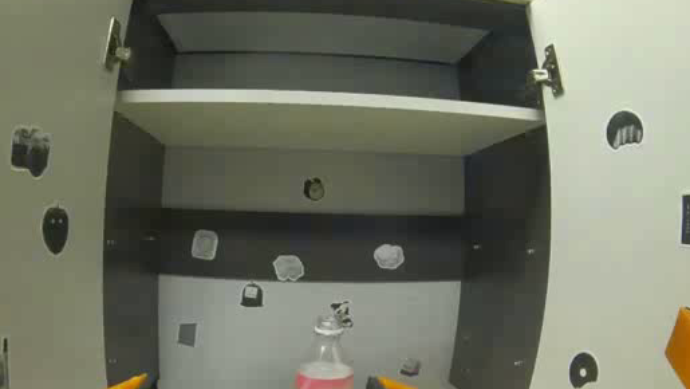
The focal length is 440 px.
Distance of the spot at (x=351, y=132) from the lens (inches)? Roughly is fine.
22 inches.
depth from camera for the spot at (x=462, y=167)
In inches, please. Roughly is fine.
28 inches.
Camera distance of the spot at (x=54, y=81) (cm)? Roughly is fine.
25 centimeters.
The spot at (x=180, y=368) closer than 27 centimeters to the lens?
No.
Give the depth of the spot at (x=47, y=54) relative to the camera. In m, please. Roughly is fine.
0.24 meters.
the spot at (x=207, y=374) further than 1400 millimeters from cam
No.
